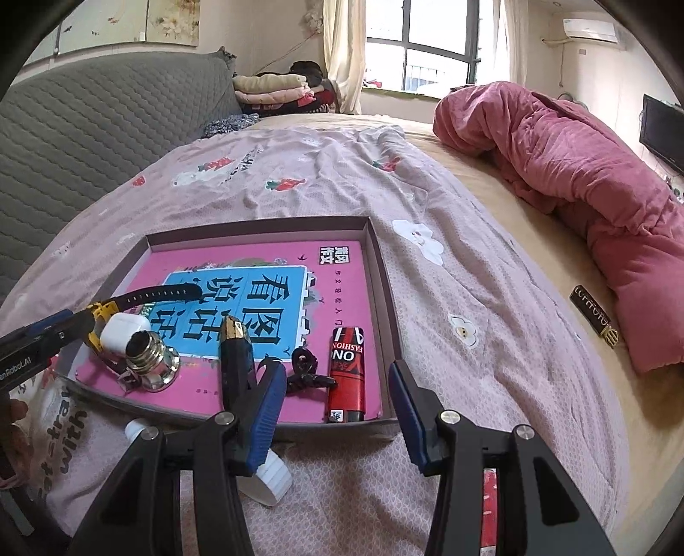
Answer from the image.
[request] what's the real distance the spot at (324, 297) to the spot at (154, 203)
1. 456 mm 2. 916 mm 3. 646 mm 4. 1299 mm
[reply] 1
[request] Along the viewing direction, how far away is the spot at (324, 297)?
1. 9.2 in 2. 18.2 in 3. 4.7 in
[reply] 1
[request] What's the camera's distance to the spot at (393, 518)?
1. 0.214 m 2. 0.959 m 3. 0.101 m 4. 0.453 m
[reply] 3
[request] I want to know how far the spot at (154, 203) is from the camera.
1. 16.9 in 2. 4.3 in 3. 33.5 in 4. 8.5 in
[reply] 1
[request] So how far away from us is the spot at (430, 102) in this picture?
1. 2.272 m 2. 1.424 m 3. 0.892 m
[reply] 1
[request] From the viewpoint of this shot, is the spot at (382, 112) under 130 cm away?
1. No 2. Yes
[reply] 1
